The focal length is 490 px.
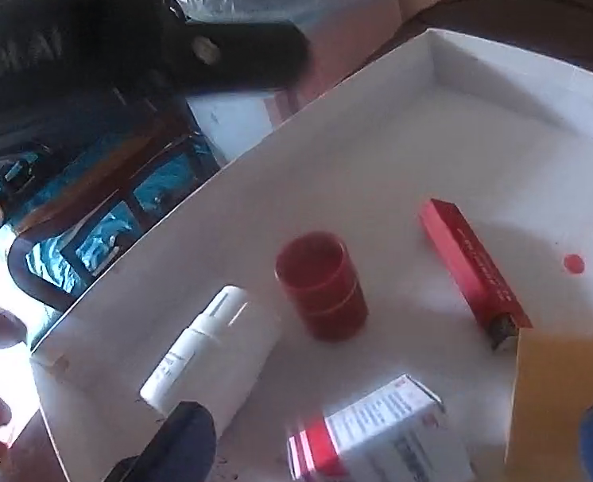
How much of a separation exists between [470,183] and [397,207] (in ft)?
0.134

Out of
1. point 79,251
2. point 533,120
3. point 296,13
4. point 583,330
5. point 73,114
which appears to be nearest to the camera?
point 73,114

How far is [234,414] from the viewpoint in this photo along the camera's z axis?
0.607 ft

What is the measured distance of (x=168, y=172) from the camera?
89.6cm

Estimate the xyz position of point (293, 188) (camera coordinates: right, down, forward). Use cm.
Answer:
(-0.2, -2.9, 26.8)

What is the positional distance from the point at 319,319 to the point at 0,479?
7.97 inches

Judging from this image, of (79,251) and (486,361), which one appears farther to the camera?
(79,251)

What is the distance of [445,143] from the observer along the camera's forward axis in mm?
266

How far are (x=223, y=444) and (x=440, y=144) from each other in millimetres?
194

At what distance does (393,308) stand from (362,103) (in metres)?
0.131

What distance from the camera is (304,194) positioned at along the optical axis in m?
0.268

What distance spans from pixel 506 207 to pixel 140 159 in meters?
0.665

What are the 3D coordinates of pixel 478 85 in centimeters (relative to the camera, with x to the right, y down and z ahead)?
(10.9, -9.9, 28.0)

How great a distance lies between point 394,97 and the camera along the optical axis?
11.41 inches

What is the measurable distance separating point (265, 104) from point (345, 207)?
1.142 feet

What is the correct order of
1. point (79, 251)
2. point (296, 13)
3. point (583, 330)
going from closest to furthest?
1. point (583, 330)
2. point (296, 13)
3. point (79, 251)

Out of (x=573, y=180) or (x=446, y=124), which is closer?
(x=573, y=180)

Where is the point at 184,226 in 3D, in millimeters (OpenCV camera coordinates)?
(-56, -7, 238)

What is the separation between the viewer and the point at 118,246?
0.855 meters

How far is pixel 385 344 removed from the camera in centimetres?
19.6

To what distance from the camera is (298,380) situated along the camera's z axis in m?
0.197

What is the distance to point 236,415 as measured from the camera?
0.639ft

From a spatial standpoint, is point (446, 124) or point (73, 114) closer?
point (73, 114)
